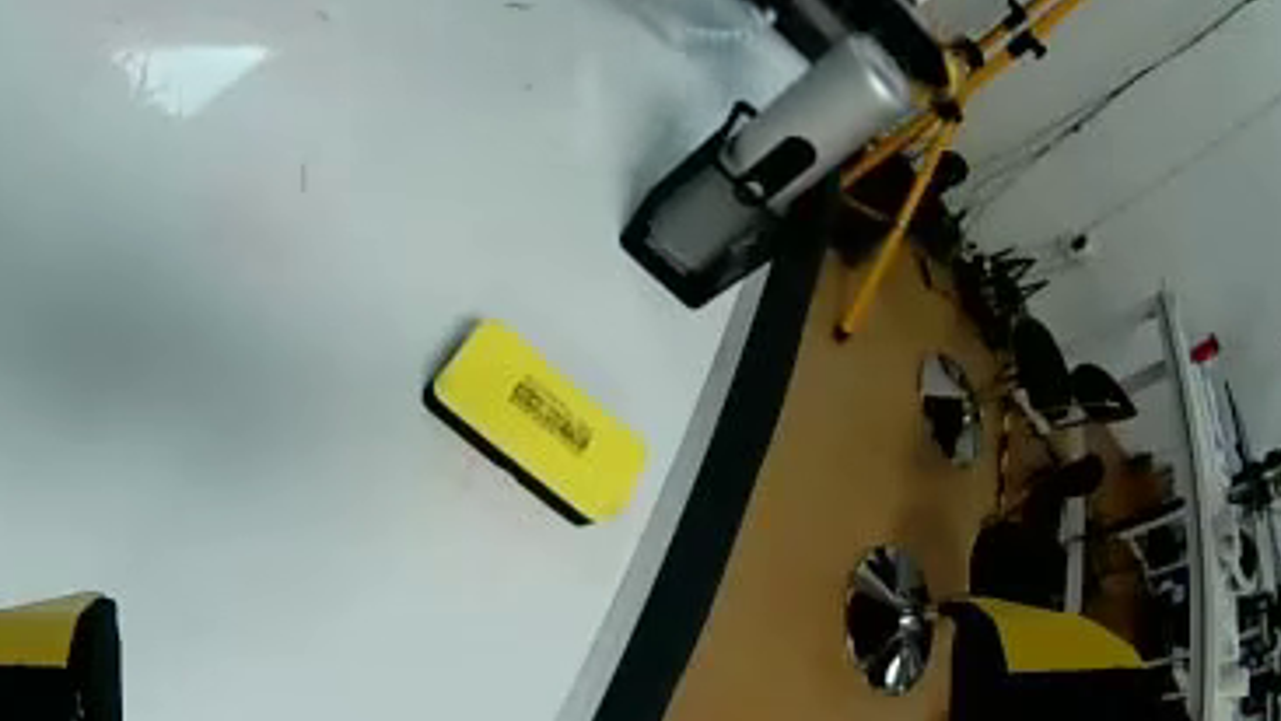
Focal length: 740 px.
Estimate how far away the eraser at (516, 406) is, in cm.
36.2
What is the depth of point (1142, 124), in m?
1.900
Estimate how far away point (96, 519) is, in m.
0.250
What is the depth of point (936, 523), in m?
1.776
